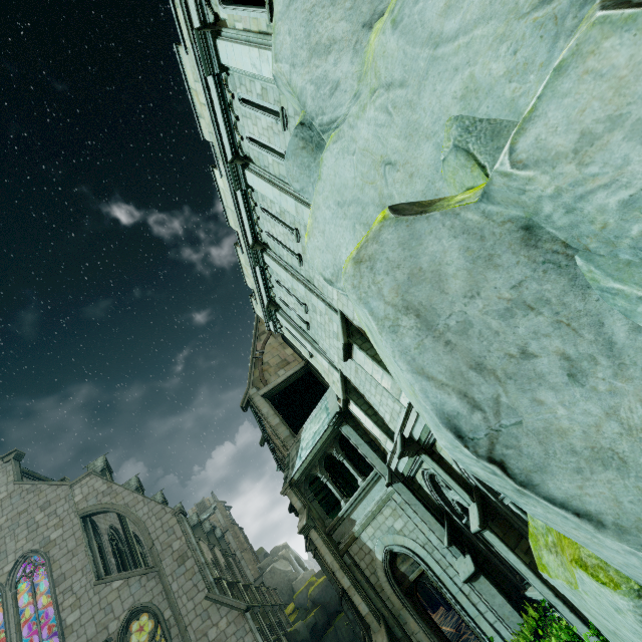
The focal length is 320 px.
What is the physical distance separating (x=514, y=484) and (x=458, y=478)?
7.91 meters

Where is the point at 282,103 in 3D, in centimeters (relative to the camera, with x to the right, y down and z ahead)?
(-89, -501, 740)

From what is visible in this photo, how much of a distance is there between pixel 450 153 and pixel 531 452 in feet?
7.87

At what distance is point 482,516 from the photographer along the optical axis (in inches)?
321

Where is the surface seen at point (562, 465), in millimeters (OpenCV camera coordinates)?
(1488, 894, 1980)

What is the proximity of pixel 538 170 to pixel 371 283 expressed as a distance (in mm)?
1319

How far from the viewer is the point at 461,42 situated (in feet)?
8.31

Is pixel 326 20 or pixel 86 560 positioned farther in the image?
pixel 86 560

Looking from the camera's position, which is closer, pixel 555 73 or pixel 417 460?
pixel 555 73

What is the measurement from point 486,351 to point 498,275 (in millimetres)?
524

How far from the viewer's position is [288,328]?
14820mm

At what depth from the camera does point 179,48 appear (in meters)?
9.56

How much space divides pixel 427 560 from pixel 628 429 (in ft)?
41.1

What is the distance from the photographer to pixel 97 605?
55.6 ft

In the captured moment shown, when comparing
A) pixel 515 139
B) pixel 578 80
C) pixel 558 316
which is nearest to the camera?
pixel 578 80

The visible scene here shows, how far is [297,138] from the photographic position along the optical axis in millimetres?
5746

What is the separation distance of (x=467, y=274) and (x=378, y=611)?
1489 centimetres

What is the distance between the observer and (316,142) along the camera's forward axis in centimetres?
561

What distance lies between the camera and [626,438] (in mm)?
1796

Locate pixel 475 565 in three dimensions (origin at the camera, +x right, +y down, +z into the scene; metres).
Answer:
(4.76, 7.50, 9.85)

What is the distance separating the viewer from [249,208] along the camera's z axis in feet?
38.4

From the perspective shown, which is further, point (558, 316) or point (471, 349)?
point (471, 349)

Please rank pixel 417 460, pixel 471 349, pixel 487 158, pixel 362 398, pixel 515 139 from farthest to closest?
pixel 362 398 > pixel 417 460 > pixel 487 158 > pixel 471 349 > pixel 515 139
